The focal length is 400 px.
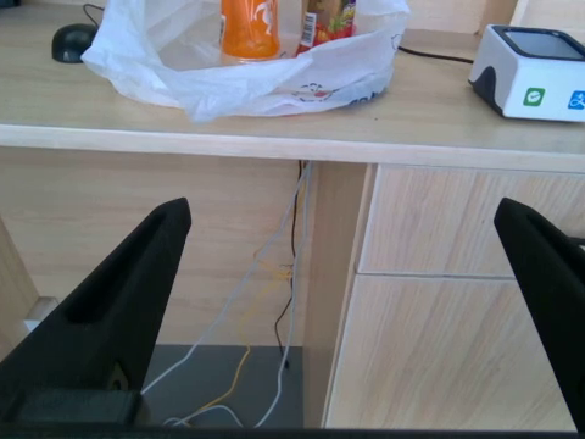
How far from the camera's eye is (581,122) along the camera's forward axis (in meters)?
0.389

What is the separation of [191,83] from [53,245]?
93.4cm

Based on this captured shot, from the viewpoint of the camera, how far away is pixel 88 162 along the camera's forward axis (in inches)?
35.09

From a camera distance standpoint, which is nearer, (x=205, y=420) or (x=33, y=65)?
(x=33, y=65)

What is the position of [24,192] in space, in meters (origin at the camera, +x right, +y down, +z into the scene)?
(-0.607, -0.061, 0.936)

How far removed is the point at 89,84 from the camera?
417 mm

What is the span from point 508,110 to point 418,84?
0.116m

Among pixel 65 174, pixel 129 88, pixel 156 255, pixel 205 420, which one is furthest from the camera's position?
pixel 205 420

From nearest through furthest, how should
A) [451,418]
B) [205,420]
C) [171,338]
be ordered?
1. [451,418]
2. [205,420]
3. [171,338]

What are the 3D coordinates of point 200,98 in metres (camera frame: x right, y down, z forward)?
(-0.065, -0.086, 0.288)

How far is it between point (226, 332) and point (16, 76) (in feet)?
3.033

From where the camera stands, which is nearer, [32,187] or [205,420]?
[32,187]

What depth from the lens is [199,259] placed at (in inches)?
41.18

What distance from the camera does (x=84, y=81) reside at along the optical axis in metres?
0.423

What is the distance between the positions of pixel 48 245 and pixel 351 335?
887mm

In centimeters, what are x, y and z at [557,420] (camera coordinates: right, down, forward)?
(43.5, 32.9, 61.6)

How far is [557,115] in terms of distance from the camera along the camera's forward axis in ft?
1.243

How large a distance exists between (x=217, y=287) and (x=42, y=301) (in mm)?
480

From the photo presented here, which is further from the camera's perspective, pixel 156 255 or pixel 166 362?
pixel 166 362

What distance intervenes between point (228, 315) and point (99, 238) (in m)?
0.401

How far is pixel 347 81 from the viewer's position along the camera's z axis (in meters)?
0.379

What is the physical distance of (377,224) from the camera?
38.2 cm

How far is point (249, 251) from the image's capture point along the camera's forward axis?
1.019 m
